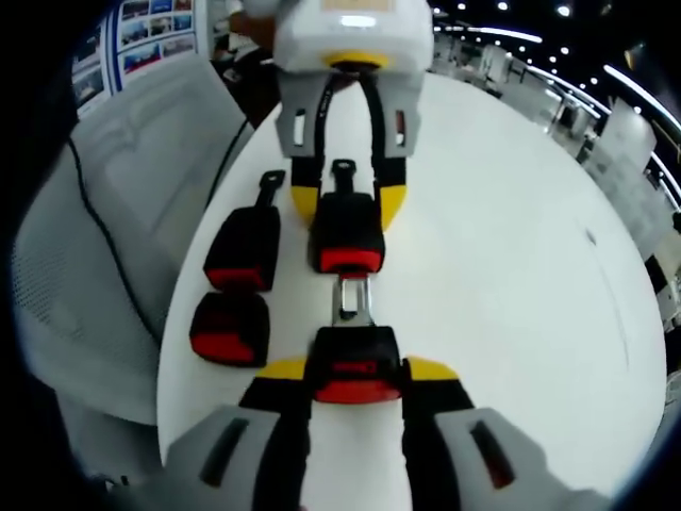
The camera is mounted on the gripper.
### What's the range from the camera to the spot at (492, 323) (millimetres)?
153 millimetres

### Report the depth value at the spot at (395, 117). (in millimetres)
124 millimetres

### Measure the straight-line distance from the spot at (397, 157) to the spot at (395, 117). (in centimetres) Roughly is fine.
3 centimetres

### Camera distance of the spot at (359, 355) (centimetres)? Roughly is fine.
12 centimetres

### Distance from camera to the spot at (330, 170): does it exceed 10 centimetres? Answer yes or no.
yes

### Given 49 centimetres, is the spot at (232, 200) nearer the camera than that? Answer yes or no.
yes

